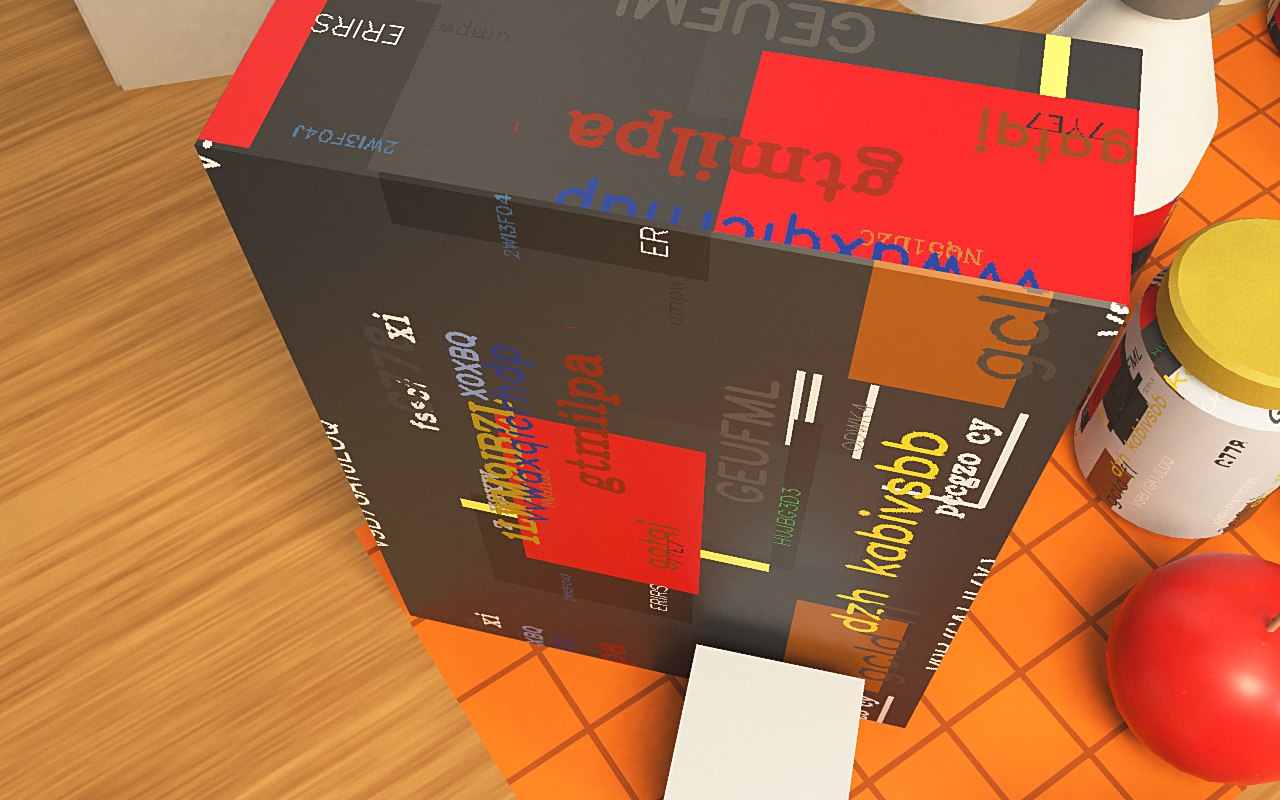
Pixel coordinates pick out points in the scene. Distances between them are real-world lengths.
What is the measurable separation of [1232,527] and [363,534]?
0.293 meters

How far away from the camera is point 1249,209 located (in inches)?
19.93

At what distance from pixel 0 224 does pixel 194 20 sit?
0.114 meters

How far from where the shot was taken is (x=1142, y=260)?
0.395 m

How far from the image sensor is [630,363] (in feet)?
0.841

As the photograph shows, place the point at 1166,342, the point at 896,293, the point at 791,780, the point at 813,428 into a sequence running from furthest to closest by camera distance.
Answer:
the point at 1166,342, the point at 791,780, the point at 813,428, the point at 896,293

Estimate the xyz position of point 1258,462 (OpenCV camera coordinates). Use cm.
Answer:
(18.5, 1.9, 38.1)

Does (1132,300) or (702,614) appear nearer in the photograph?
(702,614)

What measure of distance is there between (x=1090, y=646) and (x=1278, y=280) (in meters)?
0.129

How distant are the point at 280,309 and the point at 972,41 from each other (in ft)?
0.494

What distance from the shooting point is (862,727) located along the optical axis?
1.316 feet

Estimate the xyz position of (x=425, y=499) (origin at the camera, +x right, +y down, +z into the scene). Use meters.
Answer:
(-0.057, 0.026, 0.339)

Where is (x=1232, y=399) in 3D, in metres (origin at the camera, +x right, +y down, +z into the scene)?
(0.170, 0.000, 0.365)

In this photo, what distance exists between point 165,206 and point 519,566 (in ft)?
0.835

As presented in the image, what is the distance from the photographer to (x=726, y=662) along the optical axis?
1.190 feet

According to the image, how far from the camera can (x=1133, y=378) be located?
1.282ft

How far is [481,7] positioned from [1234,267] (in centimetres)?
24.1

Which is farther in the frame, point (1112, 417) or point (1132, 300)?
point (1132, 300)

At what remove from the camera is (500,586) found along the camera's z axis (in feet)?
1.246

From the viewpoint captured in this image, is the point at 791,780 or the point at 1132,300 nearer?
the point at 791,780

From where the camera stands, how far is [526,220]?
224 millimetres

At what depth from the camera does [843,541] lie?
301 mm

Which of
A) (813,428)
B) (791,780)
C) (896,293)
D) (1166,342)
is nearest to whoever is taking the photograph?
(896,293)
